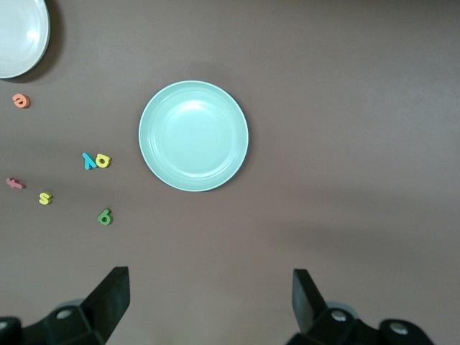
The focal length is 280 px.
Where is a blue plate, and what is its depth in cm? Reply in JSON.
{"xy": [194, 136], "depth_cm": 51.8}
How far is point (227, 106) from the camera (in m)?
0.49
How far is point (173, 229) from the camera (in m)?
0.56
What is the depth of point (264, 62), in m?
0.49
